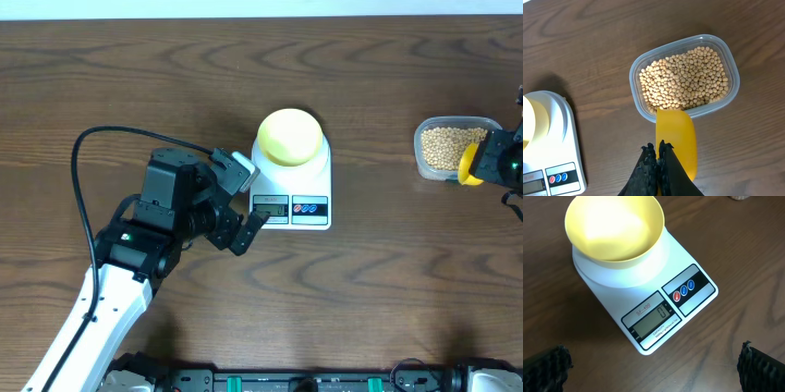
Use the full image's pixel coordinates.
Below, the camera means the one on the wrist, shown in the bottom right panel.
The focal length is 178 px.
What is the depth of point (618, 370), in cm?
23.8
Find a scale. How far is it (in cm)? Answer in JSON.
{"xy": [616, 282], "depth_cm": 24.1}
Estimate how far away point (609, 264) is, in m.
0.207
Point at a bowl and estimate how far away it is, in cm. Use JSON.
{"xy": [613, 229], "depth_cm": 25.9}
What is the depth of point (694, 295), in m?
0.264
